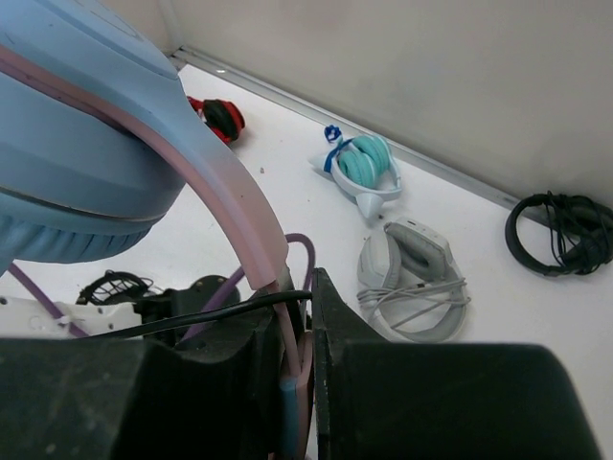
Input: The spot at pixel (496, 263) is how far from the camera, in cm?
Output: 68.8 cm.
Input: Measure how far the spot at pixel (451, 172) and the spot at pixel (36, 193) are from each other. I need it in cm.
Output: 78.8 cm.
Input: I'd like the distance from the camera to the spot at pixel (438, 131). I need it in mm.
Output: 731 mm.
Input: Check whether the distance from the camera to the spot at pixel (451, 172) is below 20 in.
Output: No.
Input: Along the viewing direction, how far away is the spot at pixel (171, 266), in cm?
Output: 65.9 cm.
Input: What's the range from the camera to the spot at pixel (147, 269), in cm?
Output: 65.5 cm.
